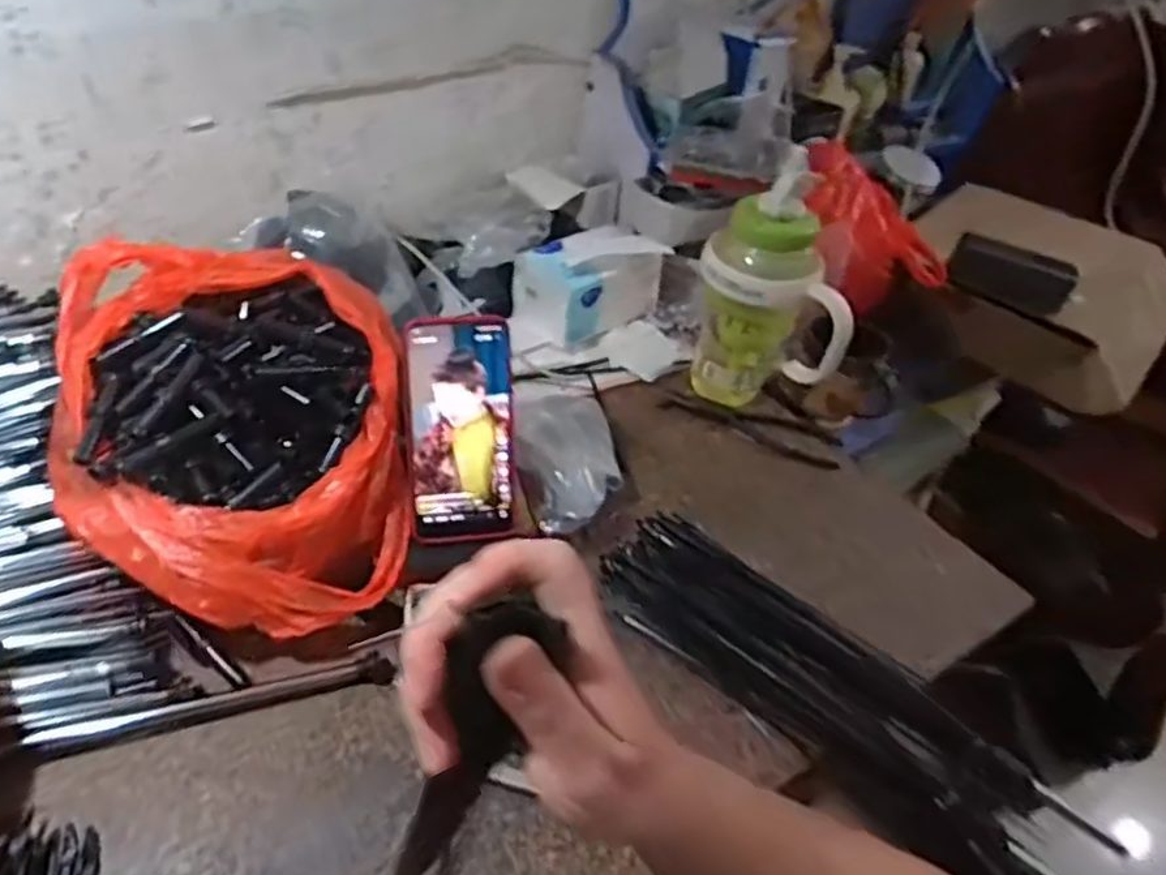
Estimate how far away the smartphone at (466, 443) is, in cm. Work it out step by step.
Edge pixels: (456, 316), (467, 541)
Actual size parallel to the image plane ≈ 16.3 cm
Size in the image = √((467 − 456)² + (541 − 316)²) = 225 px
Focal length ≈ 760 px
Depth = focal length × actual size ÷ size in the image = 760 × 16.3 ÷ 225 = 55.1 cm
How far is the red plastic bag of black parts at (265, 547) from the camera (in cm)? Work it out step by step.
Edge pixels: (230, 251), (230, 631)
Actual size parallel to the image plane ≈ 28.0 cm
Size in the image = 631 − 251 = 380 px
Depth = focal length × actual size ÷ size in the image = 760 × 28.0 ÷ 380 = 56.0 cm
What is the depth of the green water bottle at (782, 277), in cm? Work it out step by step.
Edge pixels: (797, 145), (798, 384)
Actual size parallel to the image plane ≈ 22.6 cm
Size in the image = √((798 − 797)² + (384 − 145)²) = 239 px
Depth = focal length × actual size ÷ size in the image = 760 × 22.6 ÷ 239 = 71.9 cm
